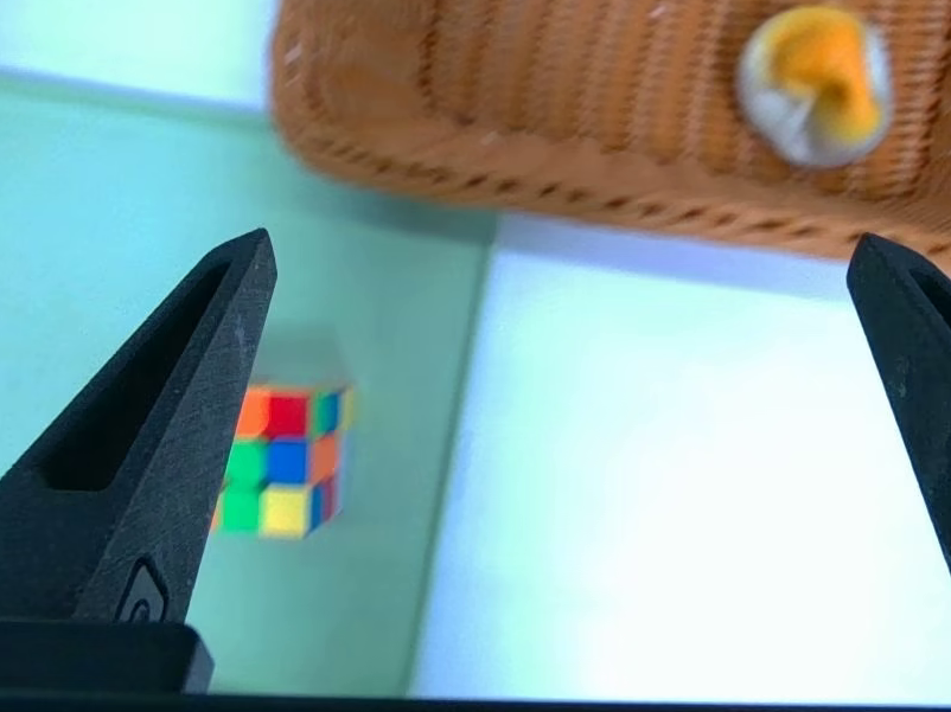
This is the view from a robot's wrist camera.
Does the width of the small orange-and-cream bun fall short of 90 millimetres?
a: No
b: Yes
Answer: b
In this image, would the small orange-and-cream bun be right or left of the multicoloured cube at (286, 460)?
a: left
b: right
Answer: b
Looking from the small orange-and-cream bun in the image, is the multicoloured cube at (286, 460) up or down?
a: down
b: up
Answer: a
